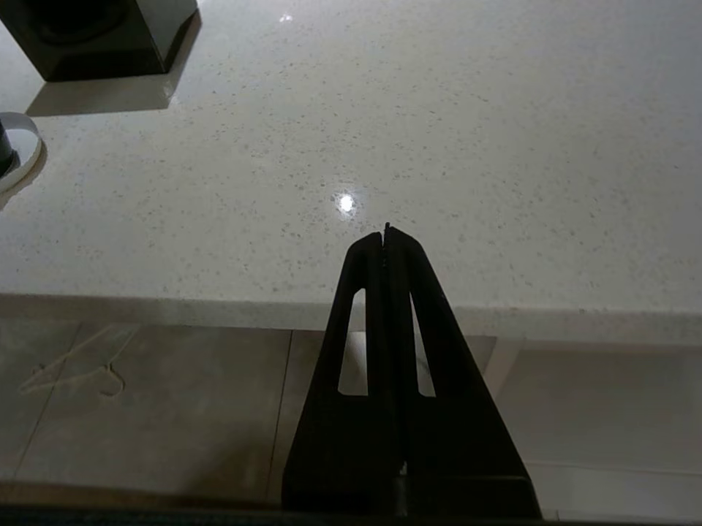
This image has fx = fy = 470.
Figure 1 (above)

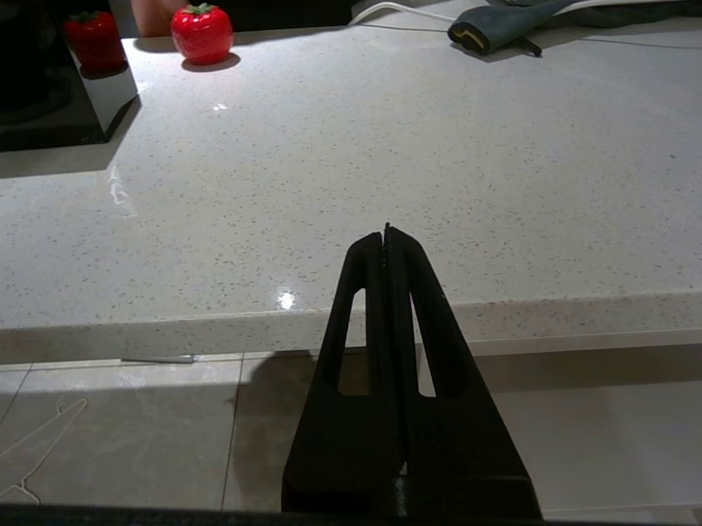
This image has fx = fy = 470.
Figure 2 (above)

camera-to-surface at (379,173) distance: 16.3 inches
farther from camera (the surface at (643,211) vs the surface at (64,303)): the surface at (643,211)
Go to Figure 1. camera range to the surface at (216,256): 12.5 inches
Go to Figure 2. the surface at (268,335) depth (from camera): 11.5 inches
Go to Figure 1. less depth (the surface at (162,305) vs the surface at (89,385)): the surface at (162,305)
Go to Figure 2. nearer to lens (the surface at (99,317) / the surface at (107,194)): the surface at (99,317)
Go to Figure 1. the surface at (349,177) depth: 13.6 inches
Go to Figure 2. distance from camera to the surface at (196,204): 15.4 inches
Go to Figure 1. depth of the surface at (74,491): 42.1 inches
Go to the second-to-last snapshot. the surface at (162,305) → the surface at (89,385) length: 42.3 inches
